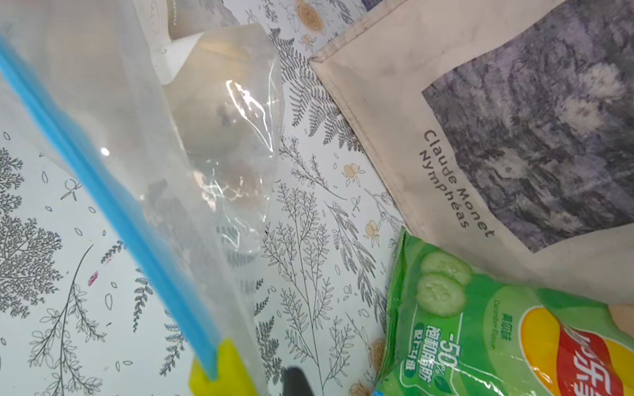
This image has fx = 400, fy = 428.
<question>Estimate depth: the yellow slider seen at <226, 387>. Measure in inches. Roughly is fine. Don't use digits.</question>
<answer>three inches</answer>
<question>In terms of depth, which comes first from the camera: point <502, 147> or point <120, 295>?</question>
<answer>point <120, 295></answer>
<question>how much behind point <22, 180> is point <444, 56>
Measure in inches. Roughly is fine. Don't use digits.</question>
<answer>six inches</answer>
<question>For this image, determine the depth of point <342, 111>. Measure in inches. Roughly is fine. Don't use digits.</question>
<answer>seventeen inches</answer>
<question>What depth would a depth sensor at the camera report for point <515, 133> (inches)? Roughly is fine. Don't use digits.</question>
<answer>thirteen inches</answer>
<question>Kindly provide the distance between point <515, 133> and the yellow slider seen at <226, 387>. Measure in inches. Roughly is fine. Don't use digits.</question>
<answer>twelve inches</answer>
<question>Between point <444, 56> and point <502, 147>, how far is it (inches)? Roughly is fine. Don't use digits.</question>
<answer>three inches</answer>
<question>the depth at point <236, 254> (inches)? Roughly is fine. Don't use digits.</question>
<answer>eleven inches</answer>
